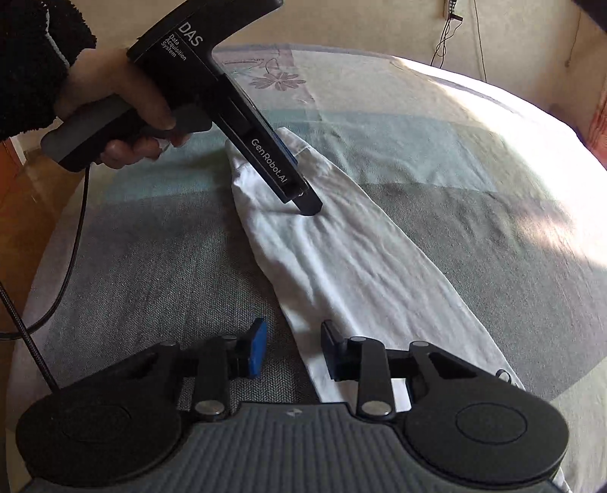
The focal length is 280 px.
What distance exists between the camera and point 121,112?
0.457ft

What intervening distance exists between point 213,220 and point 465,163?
12.36 inches

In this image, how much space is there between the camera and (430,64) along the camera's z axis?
1106 millimetres

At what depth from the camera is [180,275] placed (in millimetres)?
198

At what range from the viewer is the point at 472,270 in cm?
20.6

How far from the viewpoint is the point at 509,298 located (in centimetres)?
19.1

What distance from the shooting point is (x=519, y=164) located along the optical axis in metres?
0.33

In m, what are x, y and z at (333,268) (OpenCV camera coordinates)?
(0.029, 0.005, 0.205)

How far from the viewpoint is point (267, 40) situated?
3.316 ft

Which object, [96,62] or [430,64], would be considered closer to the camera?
[96,62]

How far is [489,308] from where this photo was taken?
0.610 ft

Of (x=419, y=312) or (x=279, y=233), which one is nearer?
(x=419, y=312)

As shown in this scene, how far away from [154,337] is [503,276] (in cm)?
28.7

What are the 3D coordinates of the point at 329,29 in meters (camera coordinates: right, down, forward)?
(0.170, -1.076, 0.982)

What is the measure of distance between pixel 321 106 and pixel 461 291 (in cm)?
31.7

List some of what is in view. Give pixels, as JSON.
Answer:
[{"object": "dark fleecy sleeve", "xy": [34, 57]}, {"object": "black cable", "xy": [49, 314]}]

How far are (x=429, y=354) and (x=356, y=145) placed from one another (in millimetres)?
278
